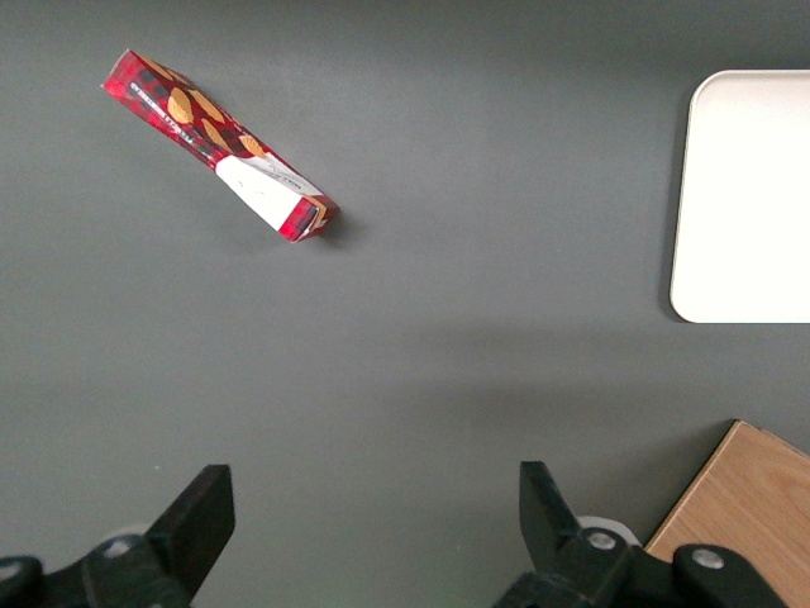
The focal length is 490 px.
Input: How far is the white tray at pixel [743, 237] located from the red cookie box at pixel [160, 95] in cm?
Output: 60.5
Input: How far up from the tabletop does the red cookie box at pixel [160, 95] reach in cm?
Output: 11.1
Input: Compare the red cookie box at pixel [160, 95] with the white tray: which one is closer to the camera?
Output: red cookie box
